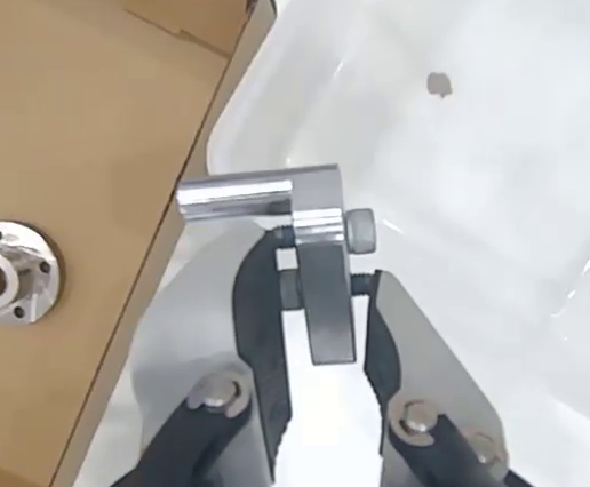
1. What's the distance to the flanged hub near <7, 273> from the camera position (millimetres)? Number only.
273
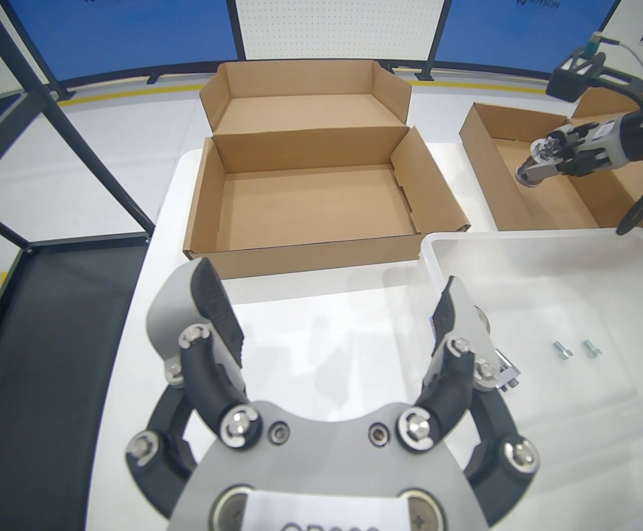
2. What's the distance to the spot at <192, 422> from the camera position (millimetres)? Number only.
237
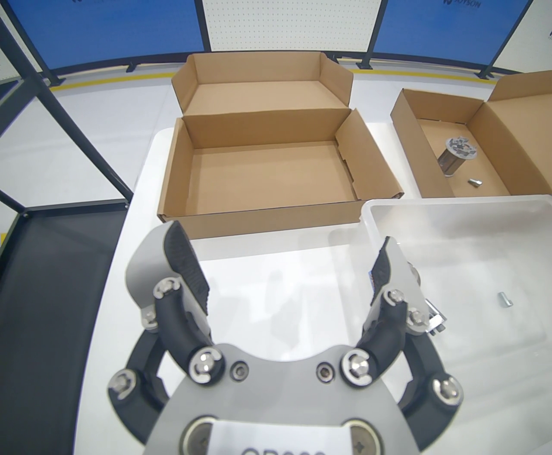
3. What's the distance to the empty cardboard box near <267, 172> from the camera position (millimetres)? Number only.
379
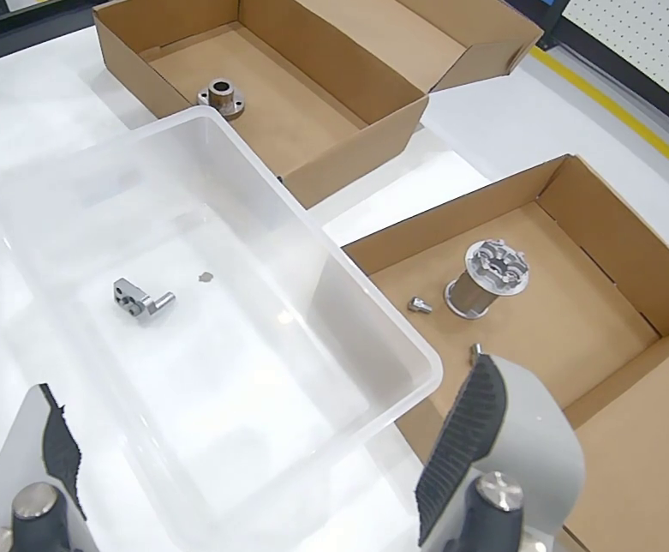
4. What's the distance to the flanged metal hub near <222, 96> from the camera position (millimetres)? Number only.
491
